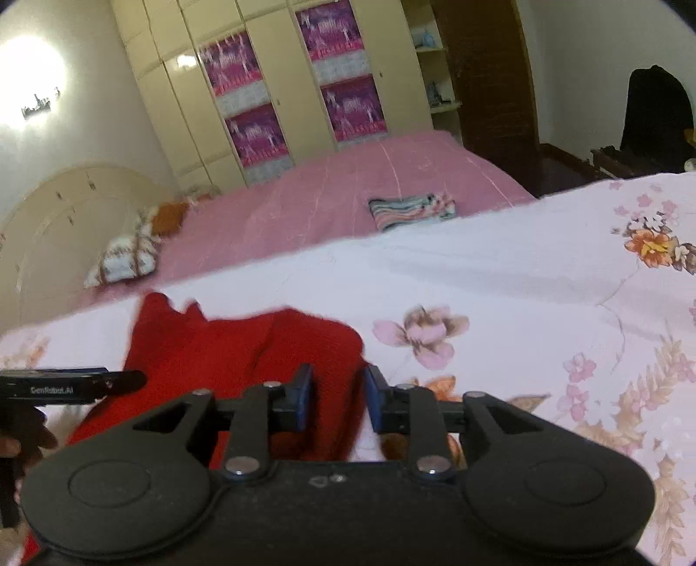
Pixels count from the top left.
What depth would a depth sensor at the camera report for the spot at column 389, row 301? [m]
Around 0.23 metres.
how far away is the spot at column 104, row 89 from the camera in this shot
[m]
Maybe 1.42 metres.
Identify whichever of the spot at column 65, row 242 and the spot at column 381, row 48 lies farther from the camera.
the spot at column 381, row 48
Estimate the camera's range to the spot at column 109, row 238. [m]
Somewhere near 1.50 metres.
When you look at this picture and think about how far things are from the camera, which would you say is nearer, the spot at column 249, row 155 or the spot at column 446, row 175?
The spot at column 446, row 175 is the nearer one.
